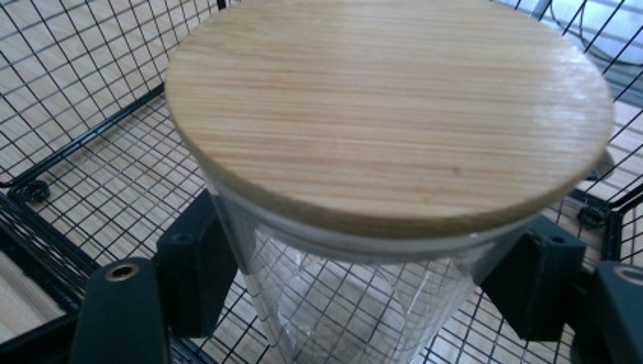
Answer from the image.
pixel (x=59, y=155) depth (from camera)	21.4 cm
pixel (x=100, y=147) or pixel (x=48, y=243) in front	pixel (x=48, y=243)
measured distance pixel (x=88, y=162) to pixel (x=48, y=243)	5.9 cm
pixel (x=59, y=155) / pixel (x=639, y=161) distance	39.9 cm
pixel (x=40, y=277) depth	17.2 cm
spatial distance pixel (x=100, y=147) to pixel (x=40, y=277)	9.0 cm
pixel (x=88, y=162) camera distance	21.6 cm
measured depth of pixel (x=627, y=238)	19.5 cm
